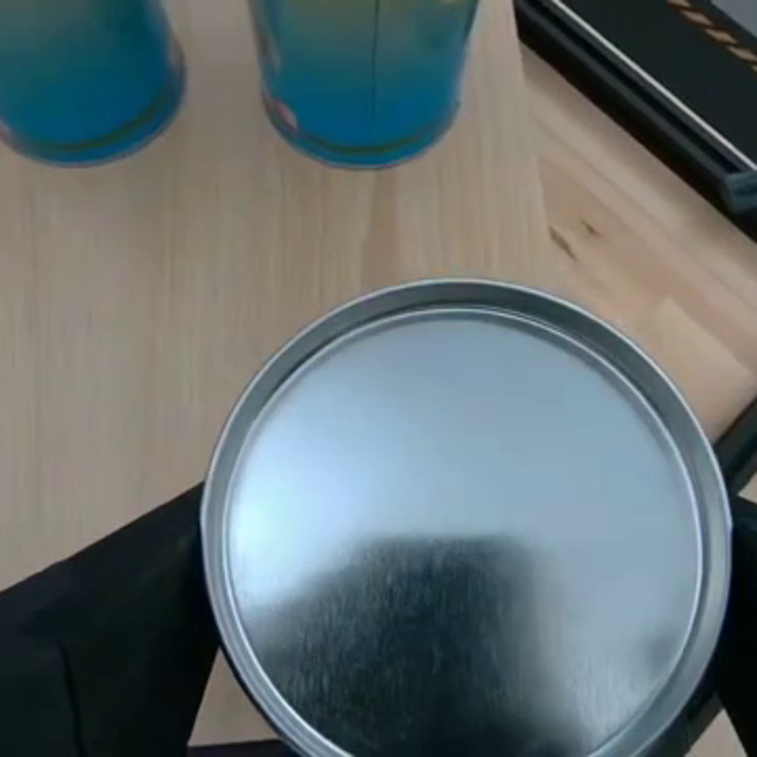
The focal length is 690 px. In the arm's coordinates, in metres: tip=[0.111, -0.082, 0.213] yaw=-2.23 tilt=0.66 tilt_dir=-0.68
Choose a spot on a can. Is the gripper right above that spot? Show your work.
Can: at (465, 518)
Where the gripper would land: (461, 501)
Error right in the picture ≈ -0.001 m
Error up in the picture ≈ -0.005 m
Picture right, in the arm's axes = (cos(yaw), sin(yaw)) = (cos(-2.23), sin(-2.23)) = (-0.612, -0.790)
Picture up, in the arm's axes = (-sin(yaw), cos(yaw)) = (0.790, -0.612)
Move = error right × picture right + error up × picture up = -0.001 × (-0.612, -0.790) + (-0.005) × (0.790, -0.612) = (-0.003, 0.004) m
Goal = tip + move = (0.111, -0.082) + (-0.003, 0.004) = (0.108, -0.078) m
Distance to move = √((-0.003)² + 0.004²) = 0.005 m
Lined up (within 0.02 m)? 0.005 < 0.02, so yes
